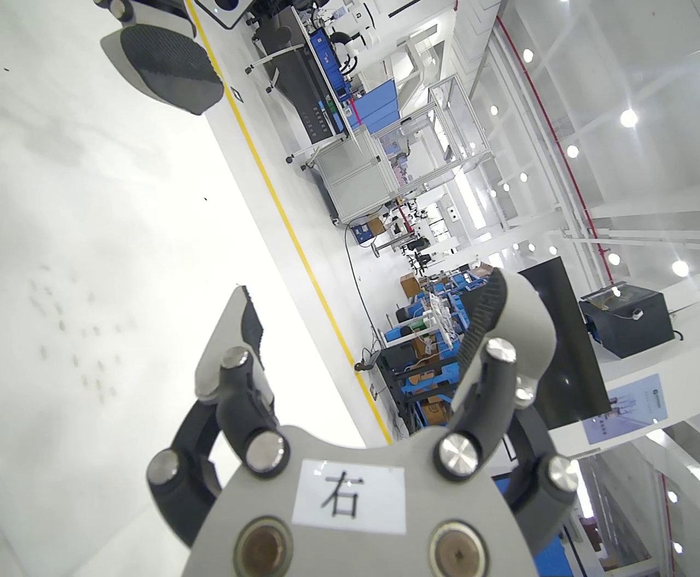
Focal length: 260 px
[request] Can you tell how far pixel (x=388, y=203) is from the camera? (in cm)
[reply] 325.7 centimetres
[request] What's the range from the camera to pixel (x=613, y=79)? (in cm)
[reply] 303.0 centimetres
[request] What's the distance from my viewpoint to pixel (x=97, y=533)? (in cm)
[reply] 15.9 centimetres
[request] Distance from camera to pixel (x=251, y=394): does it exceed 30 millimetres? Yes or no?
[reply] yes
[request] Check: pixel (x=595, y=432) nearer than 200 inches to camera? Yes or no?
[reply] yes
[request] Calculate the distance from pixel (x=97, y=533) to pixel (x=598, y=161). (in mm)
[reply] 5792 millimetres
